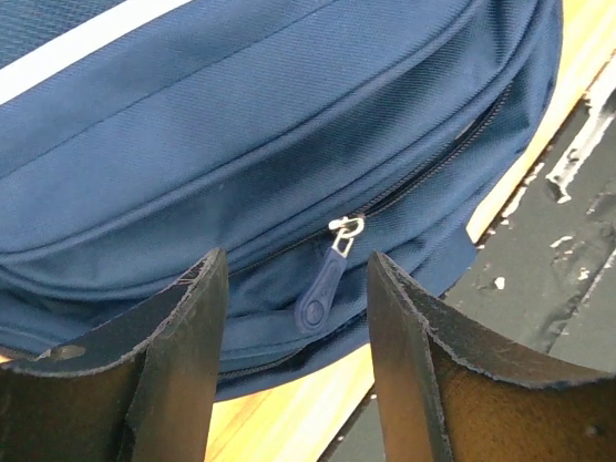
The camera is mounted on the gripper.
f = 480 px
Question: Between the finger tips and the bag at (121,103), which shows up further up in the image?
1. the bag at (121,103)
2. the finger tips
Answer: 1

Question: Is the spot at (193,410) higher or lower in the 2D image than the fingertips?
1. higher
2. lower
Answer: 2

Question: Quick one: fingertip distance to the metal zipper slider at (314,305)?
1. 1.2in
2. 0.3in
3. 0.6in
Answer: 1

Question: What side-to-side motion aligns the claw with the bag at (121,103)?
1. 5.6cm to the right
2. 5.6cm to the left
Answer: 2

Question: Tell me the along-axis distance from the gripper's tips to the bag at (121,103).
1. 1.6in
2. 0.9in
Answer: 1

